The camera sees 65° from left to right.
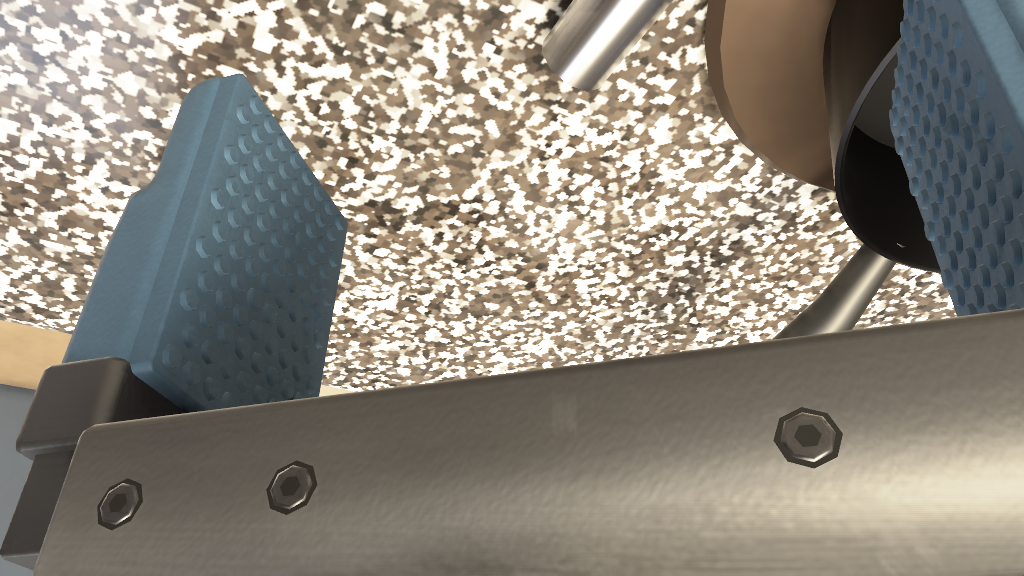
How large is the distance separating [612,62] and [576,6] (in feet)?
0.078

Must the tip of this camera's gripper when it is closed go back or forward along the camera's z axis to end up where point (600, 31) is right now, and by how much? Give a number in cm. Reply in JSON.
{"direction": "forward", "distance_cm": 15.9}

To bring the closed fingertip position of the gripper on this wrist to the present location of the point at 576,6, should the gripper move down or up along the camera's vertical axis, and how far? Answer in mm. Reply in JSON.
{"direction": "up", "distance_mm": 71}

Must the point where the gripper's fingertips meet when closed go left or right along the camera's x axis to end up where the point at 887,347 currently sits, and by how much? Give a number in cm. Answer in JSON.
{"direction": "right", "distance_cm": 1.9}

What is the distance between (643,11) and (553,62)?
0.126 ft

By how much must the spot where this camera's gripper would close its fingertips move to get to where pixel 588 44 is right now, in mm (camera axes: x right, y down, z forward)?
(18, -58, 163)

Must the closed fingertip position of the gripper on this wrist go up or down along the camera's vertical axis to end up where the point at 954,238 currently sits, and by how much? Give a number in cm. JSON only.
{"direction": "down", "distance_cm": 2.3}

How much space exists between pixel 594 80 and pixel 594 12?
2.7 centimetres

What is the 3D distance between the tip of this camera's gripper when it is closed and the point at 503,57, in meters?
0.208

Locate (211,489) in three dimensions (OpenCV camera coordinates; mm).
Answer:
(-27, 18, 73)

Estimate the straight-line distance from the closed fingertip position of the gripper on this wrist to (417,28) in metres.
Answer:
0.202

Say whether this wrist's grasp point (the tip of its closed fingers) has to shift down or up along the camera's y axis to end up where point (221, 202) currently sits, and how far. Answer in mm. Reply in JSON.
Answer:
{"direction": "down", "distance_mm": 18}

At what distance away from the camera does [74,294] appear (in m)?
0.433

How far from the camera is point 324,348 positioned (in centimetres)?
13.7

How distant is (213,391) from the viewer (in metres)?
0.104

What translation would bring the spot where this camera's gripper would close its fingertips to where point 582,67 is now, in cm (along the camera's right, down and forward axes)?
(1.6, -5.1, 16.9)

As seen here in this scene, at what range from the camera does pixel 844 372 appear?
0.207ft

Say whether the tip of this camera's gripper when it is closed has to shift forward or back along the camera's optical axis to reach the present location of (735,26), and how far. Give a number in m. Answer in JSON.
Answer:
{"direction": "forward", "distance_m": 0.179}

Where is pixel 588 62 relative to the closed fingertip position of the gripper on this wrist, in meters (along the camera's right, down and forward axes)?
(0.018, -0.052, 0.168)

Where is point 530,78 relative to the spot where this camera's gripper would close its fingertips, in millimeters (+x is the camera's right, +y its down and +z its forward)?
(-2, -57, 207)
